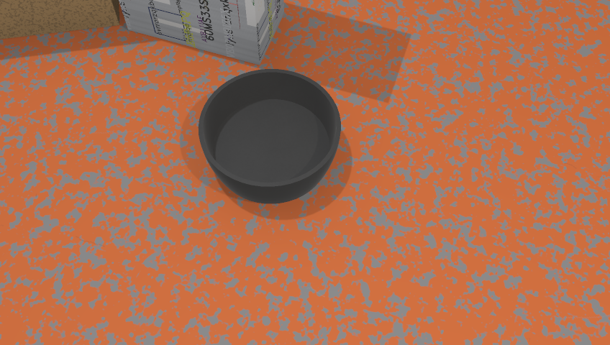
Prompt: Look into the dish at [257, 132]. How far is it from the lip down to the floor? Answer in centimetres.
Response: 2

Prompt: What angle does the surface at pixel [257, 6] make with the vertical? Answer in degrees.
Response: 1

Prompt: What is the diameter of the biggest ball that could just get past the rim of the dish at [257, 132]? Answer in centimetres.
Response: 6

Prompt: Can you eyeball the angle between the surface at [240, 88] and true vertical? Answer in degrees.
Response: 6

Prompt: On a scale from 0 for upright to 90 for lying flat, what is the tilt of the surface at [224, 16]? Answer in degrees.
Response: 0

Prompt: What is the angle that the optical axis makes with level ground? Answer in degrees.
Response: 60

